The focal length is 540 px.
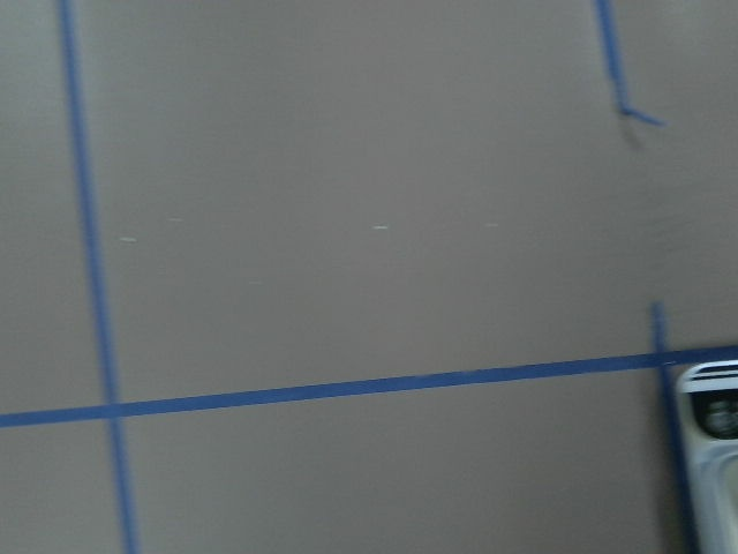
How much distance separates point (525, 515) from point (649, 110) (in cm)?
30.3

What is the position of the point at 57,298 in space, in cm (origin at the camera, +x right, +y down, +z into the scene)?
(-24.3, 1.5, 41.6)

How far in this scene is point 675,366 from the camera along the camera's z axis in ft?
1.23

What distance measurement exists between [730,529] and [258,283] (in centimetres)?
36.1

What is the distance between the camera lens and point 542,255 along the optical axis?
0.39 m

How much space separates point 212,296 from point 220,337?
3.2cm

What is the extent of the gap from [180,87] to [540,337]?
33.1 cm

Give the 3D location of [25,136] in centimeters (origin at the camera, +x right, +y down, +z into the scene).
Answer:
(-27.3, -11.3, 42.4)

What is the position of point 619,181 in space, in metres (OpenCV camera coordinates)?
(0.179, -0.070, 0.382)

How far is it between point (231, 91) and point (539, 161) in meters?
0.24

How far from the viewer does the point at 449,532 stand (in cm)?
38.6

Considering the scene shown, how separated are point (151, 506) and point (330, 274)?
0.22m

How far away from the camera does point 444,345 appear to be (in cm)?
39.0

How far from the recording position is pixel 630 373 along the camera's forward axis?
1.242 ft

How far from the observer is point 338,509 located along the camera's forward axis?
392mm

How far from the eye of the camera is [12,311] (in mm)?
419

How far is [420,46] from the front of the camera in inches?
15.64

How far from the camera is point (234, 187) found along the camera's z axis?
16.04 inches
